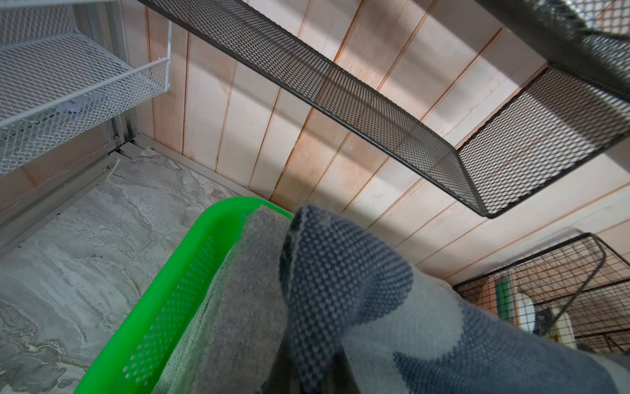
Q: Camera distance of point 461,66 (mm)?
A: 257
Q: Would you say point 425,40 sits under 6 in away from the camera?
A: No.
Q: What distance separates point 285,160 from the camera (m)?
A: 0.388
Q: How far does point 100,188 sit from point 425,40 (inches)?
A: 18.2
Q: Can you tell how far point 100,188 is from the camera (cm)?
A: 31.5
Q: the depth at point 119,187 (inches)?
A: 12.9
